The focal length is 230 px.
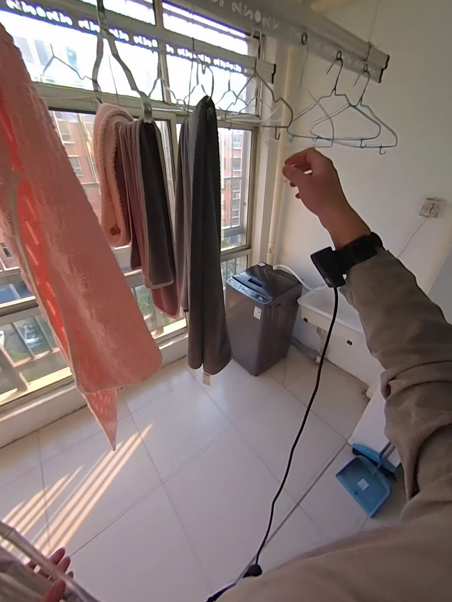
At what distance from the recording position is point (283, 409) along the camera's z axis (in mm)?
2005

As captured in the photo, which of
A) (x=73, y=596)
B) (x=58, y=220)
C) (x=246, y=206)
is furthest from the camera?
(x=246, y=206)

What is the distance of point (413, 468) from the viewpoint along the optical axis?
0.25m

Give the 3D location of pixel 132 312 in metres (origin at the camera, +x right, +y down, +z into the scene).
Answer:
(-0.181, 0.022, 0.444)

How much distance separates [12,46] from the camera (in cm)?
22.8

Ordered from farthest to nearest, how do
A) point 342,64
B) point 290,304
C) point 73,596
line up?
point 290,304, point 342,64, point 73,596

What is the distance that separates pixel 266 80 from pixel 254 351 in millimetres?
1891

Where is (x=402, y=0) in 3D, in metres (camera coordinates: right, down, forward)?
(0.946, -1.610, 1.231)

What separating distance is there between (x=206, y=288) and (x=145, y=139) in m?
0.34

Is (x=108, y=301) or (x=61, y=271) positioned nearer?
(x=61, y=271)

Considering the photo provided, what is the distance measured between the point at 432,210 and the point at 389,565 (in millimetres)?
1813

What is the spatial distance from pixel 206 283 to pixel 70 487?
5.903 feet

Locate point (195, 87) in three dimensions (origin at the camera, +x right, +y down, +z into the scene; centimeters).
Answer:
(-13.7, -97.5, 105.0)

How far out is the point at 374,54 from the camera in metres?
0.85

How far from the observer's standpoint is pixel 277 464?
65.99 inches

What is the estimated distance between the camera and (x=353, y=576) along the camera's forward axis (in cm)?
19.5

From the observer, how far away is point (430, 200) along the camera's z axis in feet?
4.57

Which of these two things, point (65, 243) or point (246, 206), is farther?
point (246, 206)

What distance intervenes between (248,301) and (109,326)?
1.61m

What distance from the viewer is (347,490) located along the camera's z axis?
1555 millimetres

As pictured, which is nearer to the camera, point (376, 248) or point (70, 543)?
point (376, 248)

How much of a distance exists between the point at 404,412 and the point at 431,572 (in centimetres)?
14.9

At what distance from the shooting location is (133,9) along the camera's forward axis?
1.32m
